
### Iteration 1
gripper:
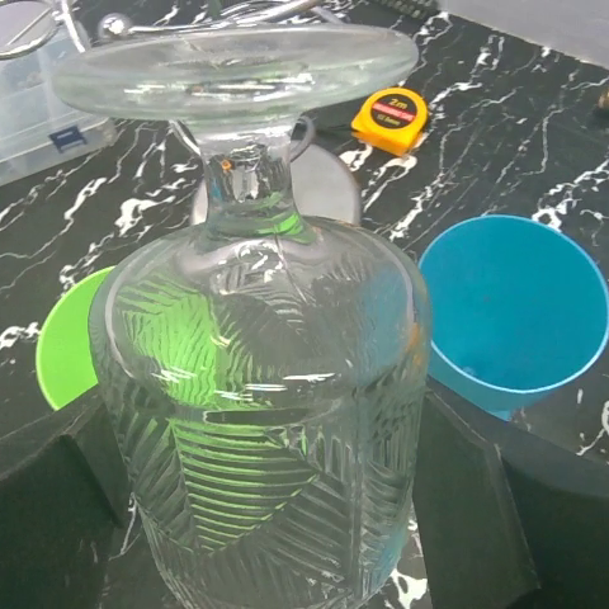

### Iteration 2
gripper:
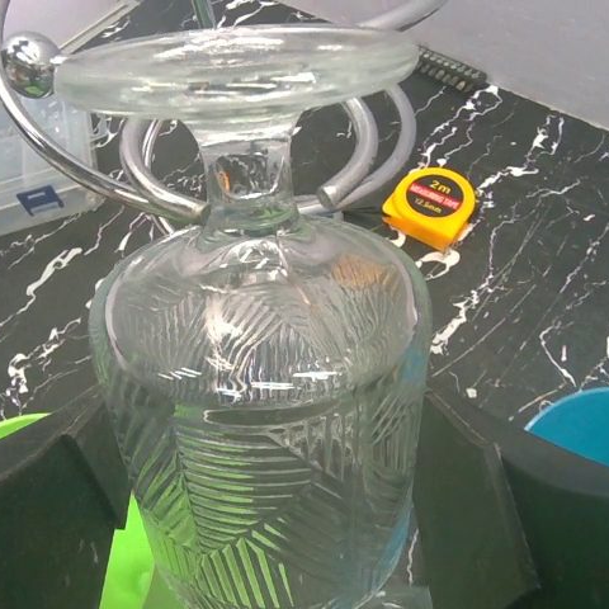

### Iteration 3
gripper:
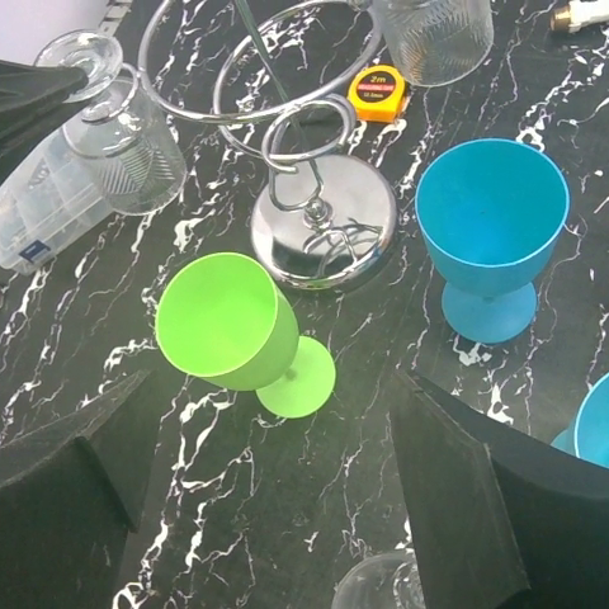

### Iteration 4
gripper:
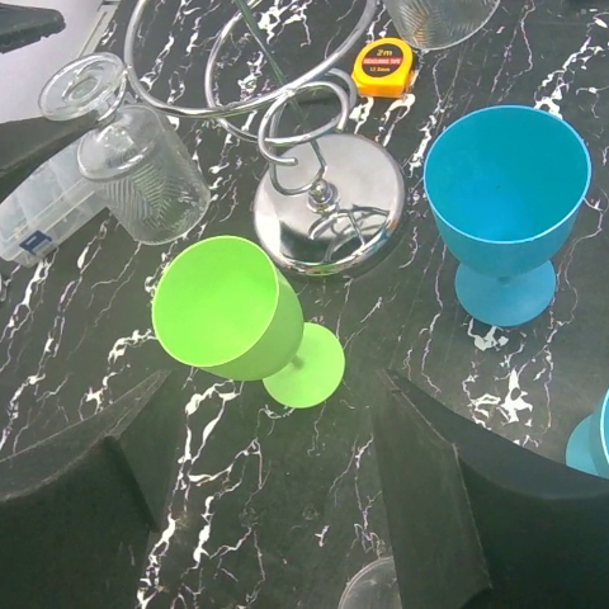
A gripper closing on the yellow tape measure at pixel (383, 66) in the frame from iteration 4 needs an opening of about 2.2 inches.
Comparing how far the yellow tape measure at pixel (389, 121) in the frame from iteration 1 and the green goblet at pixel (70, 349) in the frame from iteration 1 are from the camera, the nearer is the green goblet.
